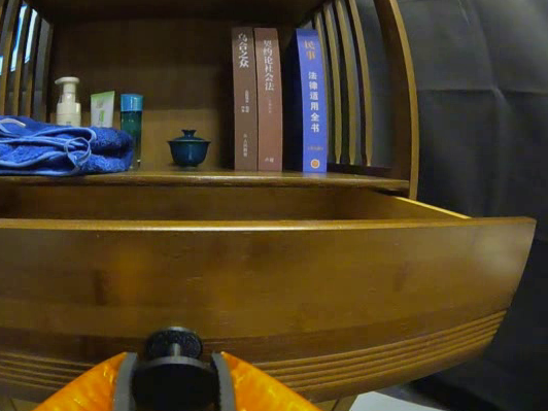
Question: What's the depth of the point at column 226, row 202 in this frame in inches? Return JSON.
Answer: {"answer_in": 16}

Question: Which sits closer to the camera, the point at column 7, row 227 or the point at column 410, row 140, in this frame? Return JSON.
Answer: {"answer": "point at column 7, row 227"}

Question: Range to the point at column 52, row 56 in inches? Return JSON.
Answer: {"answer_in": 20}

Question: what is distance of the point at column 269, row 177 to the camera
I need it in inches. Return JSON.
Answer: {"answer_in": 13}

